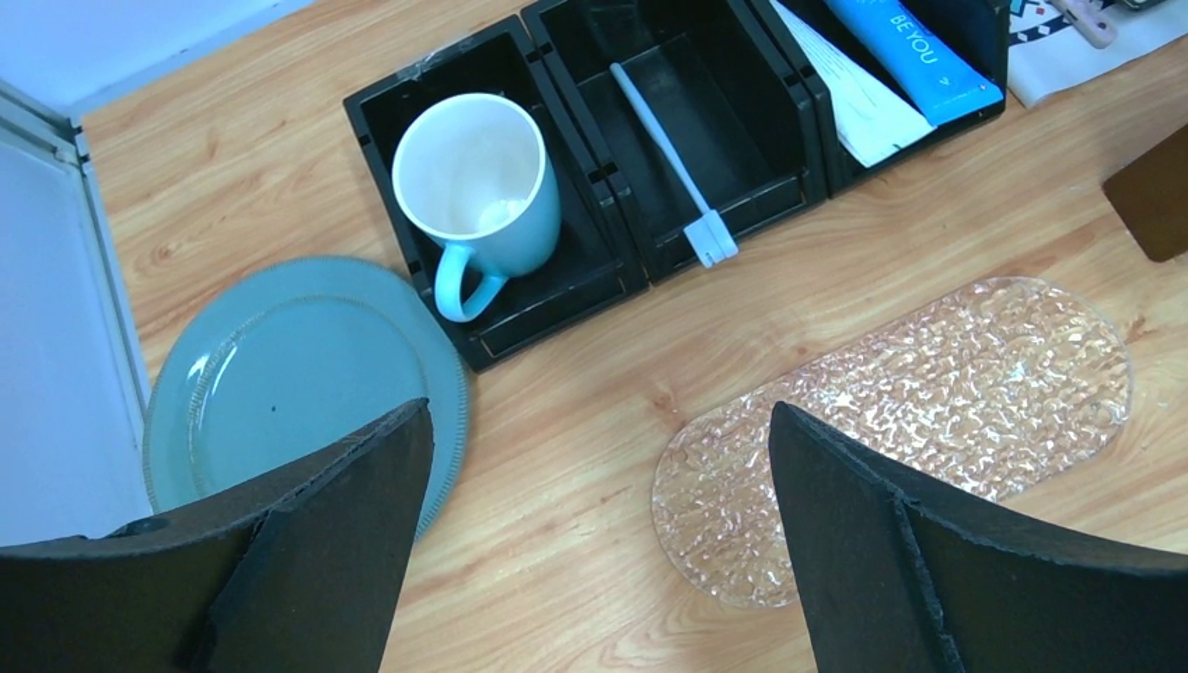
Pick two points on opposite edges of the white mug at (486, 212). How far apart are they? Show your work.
Physical size ≈ 10.9 cm
Endpoints: (443, 99), (512, 278)
Apparent size = √((512 - 443)² + (278 - 99)²) = 192 px
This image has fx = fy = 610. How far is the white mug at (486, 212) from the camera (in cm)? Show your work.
Depth = focal length · physical size / apparent size = 610 · 10.9 / 192 = 34.6 cm
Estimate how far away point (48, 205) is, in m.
0.490
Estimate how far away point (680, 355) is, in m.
0.388
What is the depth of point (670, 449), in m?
0.376
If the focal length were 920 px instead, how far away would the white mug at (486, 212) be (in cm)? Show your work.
Depth = focal length · physical size / apparent size = 920 · 10.9 / 192 = 52.2 cm
